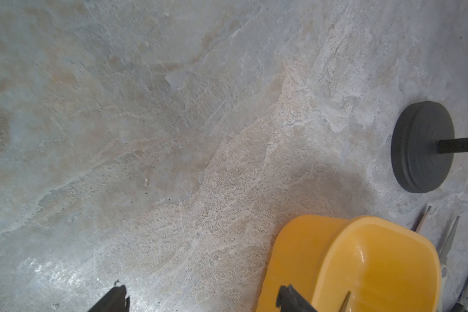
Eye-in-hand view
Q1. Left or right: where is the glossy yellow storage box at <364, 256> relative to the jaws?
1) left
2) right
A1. 2

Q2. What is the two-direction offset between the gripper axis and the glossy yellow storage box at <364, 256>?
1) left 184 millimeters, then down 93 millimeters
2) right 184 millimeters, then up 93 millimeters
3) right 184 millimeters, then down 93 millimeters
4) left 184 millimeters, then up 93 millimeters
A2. 3

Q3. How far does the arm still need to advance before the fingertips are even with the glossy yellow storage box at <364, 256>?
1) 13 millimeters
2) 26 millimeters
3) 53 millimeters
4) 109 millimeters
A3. 4

